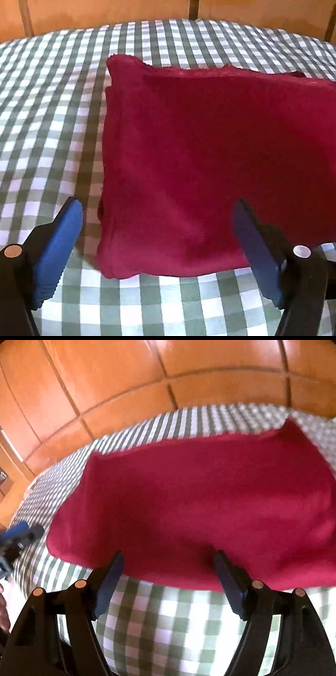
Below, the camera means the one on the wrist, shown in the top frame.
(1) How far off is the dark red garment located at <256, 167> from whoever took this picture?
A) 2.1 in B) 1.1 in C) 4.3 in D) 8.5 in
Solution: D
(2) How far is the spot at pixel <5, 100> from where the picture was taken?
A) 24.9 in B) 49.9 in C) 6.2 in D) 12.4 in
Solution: D
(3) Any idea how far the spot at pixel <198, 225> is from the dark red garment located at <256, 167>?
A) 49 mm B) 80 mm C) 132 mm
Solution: B
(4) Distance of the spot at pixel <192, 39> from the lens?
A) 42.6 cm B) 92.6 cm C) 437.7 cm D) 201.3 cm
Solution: A
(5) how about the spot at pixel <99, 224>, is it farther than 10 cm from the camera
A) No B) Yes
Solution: B
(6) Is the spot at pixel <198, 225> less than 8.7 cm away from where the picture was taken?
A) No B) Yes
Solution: A
